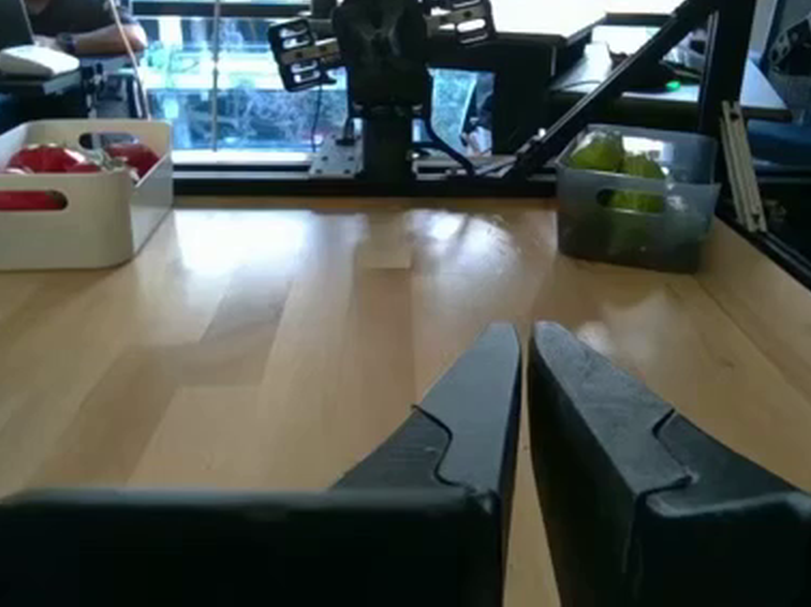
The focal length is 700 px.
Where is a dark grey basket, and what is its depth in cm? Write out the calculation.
Position in the image: (651, 241)
Endpoints: (557, 189), (713, 206)
Apparent span = √((713 - 557)² + (206 - 189)²) = 157 px
True span ≈ 13.0 cm
Depth = focal length · true span / apparent span = 700 · 13.0 / 157 = 58.0 cm
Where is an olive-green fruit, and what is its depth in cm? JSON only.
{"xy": [597, 155], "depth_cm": 65.7}
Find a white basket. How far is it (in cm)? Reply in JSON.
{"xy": [86, 234], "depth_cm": 55.6}
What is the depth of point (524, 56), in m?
1.09
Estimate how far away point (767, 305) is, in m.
0.56
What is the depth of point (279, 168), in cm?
80.8
